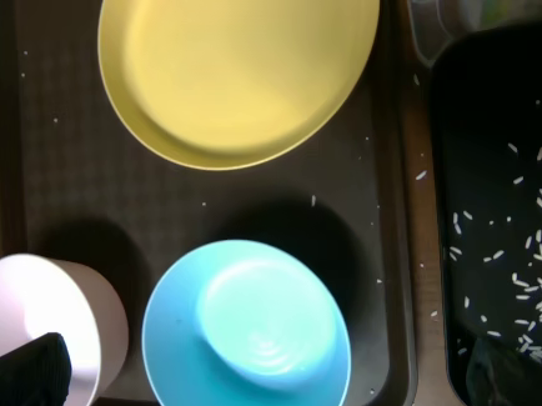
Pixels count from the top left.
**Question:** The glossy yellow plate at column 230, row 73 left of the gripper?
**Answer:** Yes

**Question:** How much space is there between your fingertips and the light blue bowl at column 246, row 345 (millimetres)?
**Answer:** Approx. 176 millimetres

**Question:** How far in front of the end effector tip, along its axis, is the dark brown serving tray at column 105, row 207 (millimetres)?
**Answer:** Approx. 204 millimetres

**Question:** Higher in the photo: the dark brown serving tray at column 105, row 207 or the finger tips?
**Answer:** The dark brown serving tray at column 105, row 207

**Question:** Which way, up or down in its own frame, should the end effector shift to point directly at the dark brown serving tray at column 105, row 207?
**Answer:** Down

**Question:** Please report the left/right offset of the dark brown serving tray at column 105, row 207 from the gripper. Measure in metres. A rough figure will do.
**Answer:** Left 0.12 metres

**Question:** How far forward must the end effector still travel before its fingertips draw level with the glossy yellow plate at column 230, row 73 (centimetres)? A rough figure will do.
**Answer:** Approx. 21 centimetres

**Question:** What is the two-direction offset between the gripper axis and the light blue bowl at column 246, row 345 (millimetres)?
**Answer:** Left 12 millimetres, down 112 millimetres

